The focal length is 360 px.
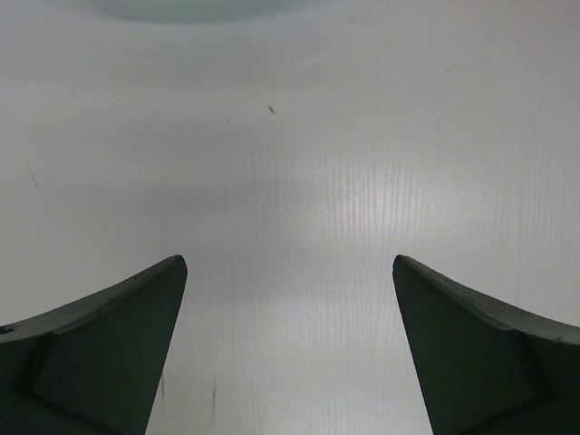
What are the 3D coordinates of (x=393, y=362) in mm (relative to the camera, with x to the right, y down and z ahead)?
(94, 110, 287)

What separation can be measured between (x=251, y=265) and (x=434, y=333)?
0.185 meters

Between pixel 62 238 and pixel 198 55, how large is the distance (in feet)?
0.570

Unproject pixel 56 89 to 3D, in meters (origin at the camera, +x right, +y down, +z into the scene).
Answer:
(-0.164, -0.103, 0.264)

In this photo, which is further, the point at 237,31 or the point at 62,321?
the point at 237,31

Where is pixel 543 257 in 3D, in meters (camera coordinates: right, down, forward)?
(0.214, 0.024, 0.277)

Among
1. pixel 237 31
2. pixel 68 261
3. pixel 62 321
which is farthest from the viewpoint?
pixel 68 261

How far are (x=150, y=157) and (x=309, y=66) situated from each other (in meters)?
0.137

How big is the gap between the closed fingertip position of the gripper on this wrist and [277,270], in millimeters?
130

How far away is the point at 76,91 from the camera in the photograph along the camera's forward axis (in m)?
0.264

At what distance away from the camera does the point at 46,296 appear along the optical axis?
11.12 inches

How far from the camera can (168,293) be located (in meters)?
0.131

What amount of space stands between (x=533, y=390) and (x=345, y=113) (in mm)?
233

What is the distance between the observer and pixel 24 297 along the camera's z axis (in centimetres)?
28.3

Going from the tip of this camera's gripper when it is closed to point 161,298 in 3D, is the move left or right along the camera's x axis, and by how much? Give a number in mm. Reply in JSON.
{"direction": "left", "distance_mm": 39}

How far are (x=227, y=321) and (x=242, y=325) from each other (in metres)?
0.012

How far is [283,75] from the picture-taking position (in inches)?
10.29

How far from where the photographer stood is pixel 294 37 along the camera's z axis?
25.8 centimetres

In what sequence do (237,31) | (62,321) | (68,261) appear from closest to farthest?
1. (62,321)
2. (237,31)
3. (68,261)

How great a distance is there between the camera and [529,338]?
2.53 inches

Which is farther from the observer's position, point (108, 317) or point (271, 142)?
point (271, 142)

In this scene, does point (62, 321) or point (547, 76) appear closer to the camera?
point (62, 321)

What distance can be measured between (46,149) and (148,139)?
0.251ft

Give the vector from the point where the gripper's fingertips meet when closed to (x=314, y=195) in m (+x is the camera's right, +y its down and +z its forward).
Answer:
(0.028, -0.042, 0.122)

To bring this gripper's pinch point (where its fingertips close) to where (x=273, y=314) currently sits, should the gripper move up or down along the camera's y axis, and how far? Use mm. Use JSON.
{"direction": "down", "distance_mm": 52}

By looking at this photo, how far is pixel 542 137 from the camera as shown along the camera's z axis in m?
0.265

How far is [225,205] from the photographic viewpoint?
272 millimetres
